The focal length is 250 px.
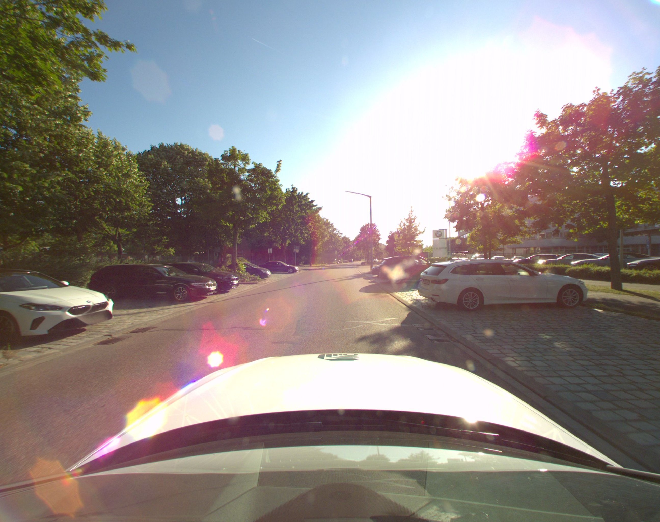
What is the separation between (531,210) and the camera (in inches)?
439

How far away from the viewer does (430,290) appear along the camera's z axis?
7.33m

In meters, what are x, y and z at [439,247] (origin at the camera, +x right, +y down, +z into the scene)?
(16.25, -1.80, 38.21)

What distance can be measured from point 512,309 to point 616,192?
600 cm

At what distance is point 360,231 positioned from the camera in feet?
206

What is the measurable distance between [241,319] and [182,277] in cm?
548

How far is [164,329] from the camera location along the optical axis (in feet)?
20.2

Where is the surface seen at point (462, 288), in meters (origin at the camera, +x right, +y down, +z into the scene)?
(3.64, 0.81, 7.03)

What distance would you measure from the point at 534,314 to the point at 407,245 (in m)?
32.6

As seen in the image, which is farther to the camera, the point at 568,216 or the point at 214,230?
the point at 214,230

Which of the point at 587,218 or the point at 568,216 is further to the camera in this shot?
the point at 568,216

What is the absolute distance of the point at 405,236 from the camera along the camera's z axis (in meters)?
39.0

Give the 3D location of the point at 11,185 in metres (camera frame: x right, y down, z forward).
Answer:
(-11.07, -2.51, 8.46)

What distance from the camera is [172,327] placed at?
20.7 ft

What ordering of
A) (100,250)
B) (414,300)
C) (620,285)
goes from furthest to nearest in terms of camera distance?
(100,250)
(620,285)
(414,300)

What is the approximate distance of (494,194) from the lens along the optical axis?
51.3ft

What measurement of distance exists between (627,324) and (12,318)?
12601 millimetres

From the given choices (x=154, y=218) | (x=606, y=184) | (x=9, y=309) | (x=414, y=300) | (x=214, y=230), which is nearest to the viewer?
(x=9, y=309)

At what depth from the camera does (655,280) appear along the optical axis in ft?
36.3

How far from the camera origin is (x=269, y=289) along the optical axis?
45.8 ft

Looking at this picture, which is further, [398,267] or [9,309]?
[398,267]

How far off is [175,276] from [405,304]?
9405 millimetres

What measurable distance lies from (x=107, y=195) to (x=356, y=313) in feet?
53.3
